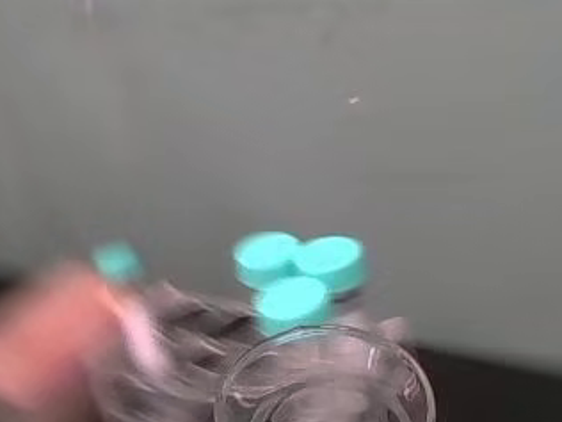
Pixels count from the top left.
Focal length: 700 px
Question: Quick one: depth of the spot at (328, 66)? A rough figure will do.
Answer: That's 28 inches.

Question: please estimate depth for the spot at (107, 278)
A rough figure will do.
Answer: Somewhere near 15 inches.

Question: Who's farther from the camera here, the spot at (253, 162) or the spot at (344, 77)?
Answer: The spot at (253, 162).

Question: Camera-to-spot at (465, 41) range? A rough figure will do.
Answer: 24 inches.

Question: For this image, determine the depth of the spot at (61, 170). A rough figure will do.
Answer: About 39 inches from the camera.

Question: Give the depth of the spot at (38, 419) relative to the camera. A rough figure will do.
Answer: About 17 inches from the camera.

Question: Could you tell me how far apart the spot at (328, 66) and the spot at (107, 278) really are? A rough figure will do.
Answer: Straight line: 15 inches.

